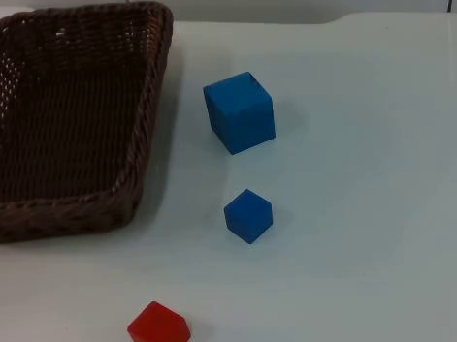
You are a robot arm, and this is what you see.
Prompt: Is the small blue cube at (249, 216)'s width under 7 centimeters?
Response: Yes.

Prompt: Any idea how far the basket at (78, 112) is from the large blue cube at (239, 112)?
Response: Around 19 centimeters, point to point.

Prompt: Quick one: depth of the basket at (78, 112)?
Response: Around 61 centimeters.

